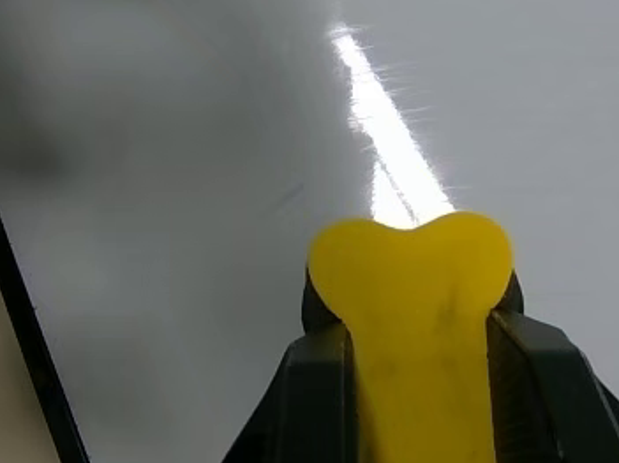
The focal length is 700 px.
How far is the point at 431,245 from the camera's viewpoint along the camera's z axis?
102mm

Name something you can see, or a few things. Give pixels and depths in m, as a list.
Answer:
- eraser [413, 271]: 0.100 m

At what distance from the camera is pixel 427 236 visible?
0.103 m

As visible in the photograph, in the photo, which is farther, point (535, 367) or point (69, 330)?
point (69, 330)

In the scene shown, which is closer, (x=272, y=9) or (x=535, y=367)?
(x=535, y=367)

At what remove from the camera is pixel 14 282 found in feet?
0.457

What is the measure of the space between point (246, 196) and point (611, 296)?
72mm

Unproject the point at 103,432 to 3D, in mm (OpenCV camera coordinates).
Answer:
(-38, 37, 127)

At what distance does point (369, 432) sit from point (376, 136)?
6.8 centimetres

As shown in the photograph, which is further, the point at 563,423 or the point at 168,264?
the point at 168,264

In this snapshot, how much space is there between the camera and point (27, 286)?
13.9cm

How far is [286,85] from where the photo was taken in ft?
0.477

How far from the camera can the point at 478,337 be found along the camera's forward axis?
0.314ft

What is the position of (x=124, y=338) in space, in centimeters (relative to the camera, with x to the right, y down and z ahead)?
(-3.5, 2.0, 13.2)

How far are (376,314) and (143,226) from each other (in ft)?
0.198

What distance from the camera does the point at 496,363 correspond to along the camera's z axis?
0.294 ft

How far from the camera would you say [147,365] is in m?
0.129

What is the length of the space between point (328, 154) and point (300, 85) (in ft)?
0.054
